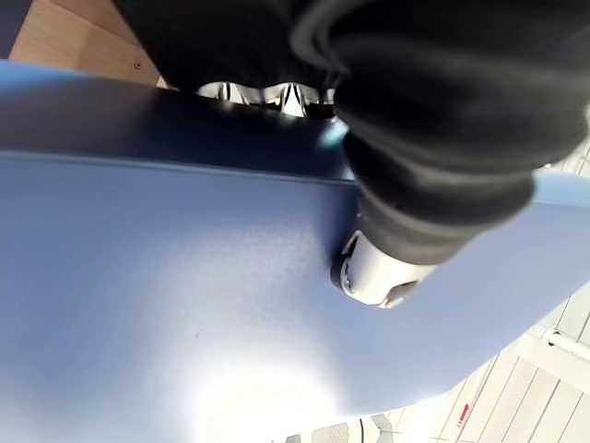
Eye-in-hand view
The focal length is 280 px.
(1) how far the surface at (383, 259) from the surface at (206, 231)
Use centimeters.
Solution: approx. 5.2 cm
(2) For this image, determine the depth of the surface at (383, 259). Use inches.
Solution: approx. 3.1 in
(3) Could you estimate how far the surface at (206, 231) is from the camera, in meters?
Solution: approx. 0.082 m
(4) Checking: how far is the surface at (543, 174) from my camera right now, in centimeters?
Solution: approx. 14.1 cm
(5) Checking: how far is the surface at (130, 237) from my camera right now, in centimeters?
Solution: approx. 7.8 cm
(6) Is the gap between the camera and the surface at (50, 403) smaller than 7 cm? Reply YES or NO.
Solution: NO
